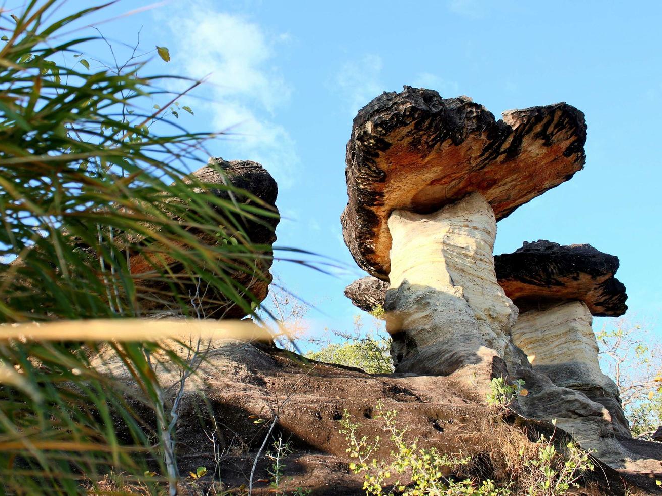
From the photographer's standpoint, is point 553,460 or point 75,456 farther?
point 553,460

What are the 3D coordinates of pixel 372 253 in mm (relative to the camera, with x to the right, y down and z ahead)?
(651, 84, 10410)

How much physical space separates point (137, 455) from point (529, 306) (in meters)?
10.6

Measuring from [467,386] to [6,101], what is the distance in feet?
19.3

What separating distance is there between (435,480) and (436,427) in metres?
1.19

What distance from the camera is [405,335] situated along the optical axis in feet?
26.4

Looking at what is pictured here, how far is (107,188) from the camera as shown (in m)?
1.26

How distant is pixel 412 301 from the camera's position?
8059 mm

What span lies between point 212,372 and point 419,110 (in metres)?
3.92

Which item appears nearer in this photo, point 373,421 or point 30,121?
point 30,121

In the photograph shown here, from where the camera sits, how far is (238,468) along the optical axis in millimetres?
4614

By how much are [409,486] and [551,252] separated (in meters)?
7.31

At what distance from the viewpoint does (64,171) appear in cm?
130

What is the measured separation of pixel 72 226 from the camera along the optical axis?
1.31 metres

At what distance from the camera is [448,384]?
22.0 ft

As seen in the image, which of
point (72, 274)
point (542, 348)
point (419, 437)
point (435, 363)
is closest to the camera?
point (72, 274)

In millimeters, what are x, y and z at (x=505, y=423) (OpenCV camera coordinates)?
(1504, 1516, 5684)

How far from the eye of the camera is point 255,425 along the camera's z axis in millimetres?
5209

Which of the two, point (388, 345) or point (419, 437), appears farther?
point (388, 345)

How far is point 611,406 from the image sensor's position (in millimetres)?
10009

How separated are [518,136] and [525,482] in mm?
5078

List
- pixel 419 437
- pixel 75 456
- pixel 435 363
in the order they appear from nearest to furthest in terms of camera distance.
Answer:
pixel 75 456 → pixel 419 437 → pixel 435 363

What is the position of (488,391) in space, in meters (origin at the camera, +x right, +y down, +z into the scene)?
(1.54, 1.40, 6.43)
